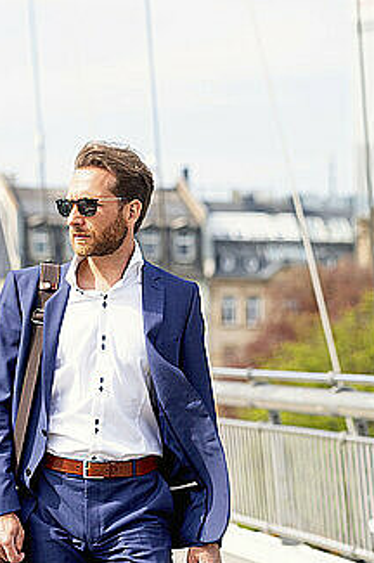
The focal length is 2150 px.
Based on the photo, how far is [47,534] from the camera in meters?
4.21

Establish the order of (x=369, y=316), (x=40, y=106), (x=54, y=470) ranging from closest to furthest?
(x=54, y=470)
(x=40, y=106)
(x=369, y=316)

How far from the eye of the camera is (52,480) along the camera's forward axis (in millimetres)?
4223

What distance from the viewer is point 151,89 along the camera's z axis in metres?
23.9

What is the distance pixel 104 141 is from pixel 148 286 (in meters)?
0.31

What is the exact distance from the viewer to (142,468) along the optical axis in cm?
426

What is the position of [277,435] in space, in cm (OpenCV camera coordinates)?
(43, 74, 1031)

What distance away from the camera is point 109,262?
14.4ft

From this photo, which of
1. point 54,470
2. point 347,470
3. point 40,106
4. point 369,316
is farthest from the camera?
point 369,316

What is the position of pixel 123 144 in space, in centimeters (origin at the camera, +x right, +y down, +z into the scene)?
(-13, -28, 445)

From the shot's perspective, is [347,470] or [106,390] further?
[347,470]

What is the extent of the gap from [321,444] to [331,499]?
0.29 meters

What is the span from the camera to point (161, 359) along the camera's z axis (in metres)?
4.29

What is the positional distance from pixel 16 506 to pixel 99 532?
169mm

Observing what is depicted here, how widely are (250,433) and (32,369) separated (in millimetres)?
6458

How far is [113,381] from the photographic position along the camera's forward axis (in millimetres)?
4279

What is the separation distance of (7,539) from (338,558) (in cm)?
553

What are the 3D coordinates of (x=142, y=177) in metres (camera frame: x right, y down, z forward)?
(-0.09, -0.21, 4.38)

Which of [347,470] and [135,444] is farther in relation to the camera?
[347,470]

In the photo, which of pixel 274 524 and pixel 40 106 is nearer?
pixel 274 524

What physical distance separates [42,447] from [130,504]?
0.68 ft

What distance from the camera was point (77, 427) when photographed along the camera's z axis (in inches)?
167

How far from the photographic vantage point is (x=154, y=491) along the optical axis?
4254 millimetres
